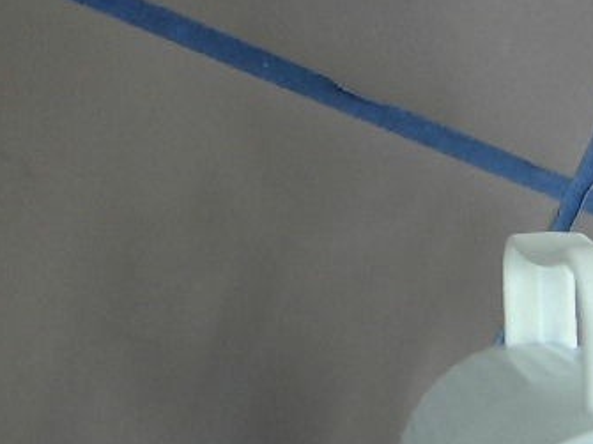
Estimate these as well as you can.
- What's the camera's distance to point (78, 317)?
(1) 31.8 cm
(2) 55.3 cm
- 1
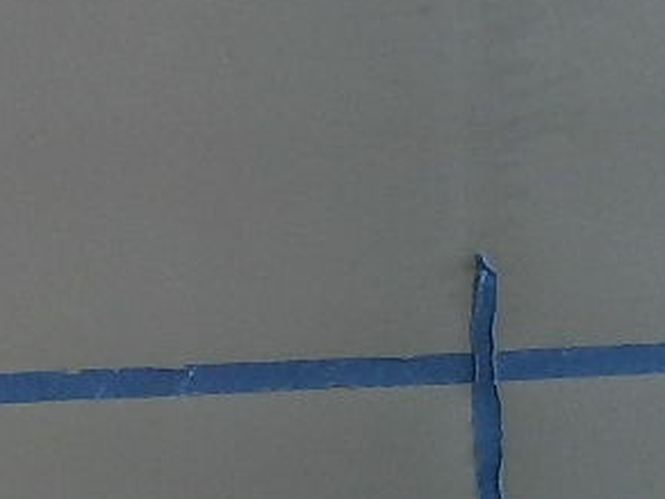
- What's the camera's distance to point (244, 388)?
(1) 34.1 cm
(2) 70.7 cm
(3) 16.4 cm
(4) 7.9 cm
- 1
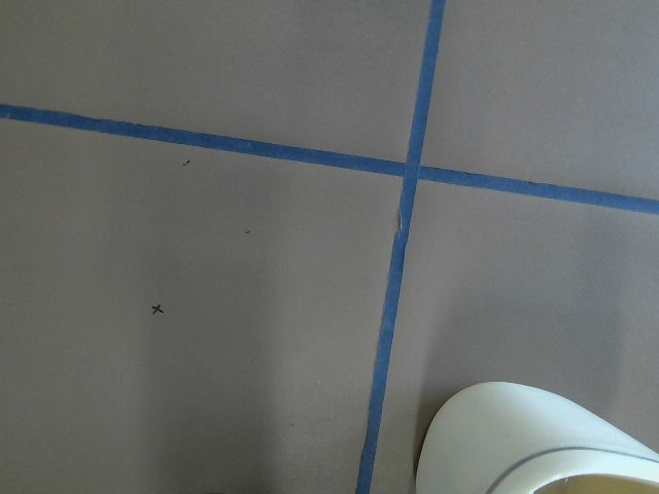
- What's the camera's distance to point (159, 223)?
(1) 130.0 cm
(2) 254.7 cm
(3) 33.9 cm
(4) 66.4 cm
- 3
